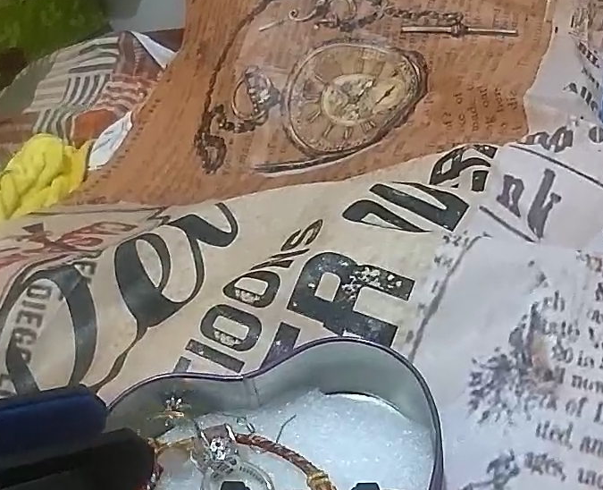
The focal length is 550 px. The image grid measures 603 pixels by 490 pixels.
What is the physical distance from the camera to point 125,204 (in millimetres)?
470

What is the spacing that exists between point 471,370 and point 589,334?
48 mm

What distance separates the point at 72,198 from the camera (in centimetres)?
50.4

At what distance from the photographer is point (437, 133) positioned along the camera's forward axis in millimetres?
375

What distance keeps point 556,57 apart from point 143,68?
2.291ft

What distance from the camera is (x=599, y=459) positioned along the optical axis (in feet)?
0.488

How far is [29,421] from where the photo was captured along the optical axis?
120 millimetres

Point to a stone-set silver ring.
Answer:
(218, 451)

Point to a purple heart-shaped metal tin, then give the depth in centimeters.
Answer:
(421,392), 15.0 centimeters

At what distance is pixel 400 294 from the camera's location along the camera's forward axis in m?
0.201

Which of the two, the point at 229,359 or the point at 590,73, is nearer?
the point at 229,359

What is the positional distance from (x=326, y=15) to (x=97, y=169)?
292mm

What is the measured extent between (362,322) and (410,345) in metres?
0.020

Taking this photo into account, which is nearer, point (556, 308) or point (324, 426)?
point (324, 426)

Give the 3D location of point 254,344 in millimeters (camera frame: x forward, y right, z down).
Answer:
(202, -18, 37)

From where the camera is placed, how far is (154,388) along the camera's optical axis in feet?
0.522

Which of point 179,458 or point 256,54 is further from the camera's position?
point 256,54

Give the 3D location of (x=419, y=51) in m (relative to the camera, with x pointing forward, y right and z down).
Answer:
(0.456, 0.101, -0.172)

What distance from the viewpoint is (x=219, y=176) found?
46.1 centimetres
